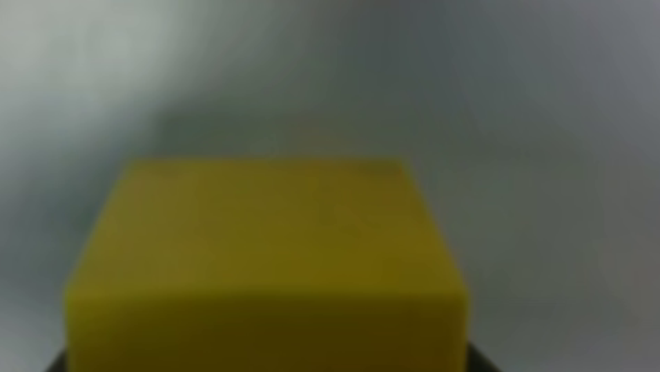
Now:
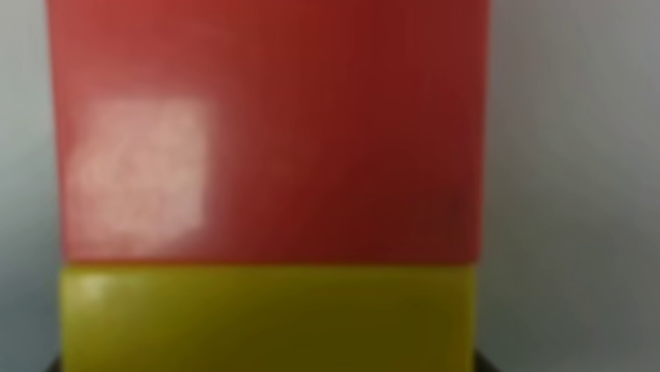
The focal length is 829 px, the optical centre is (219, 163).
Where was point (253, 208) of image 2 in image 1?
out of view
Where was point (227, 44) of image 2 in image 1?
out of view
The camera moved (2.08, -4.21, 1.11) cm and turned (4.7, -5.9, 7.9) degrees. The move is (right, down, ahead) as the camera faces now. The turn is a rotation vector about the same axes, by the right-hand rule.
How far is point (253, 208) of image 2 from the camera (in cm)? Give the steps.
Same point in image 1: out of view, so can't triangulate
Depth ~ 9.0 cm
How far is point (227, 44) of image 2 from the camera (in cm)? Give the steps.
Same point in image 1: out of view, so can't triangulate
Depth ~ 8.8 cm
